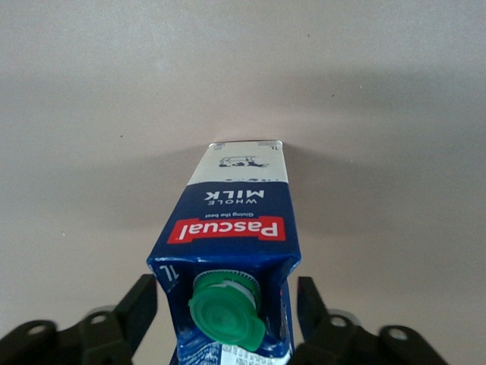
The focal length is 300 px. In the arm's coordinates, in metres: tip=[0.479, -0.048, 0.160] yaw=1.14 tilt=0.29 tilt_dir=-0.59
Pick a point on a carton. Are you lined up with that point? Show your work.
Carton: pixel (235, 214)
Where the gripper would land: (226, 297)
Gap right in the image: about 0.005 m
Gap up in the image: about 0.044 m
Image right, in the arm's axes = (cos(yaw), sin(yaw)) = (cos(1.14), sin(1.14)) = (0.418, 0.909)
Image up, in the arm's axes = (-sin(yaw), cos(yaw)) = (-0.909, 0.418)
Move = gap right * image right + gap up * image up = 0.005 * (0.418, 0.909) + 0.044 * (-0.909, 0.418) = (-0.038, 0.023) m
New position = tip + move = (0.479, -0.048) + (-0.038, 0.023) = (0.441, -0.025) m
Distance to move = sqrt((-0.038)^2 + 0.023^2) = 0.044 m
Lined up (within 0.02 m)? 0.044 >= 0.02, so no
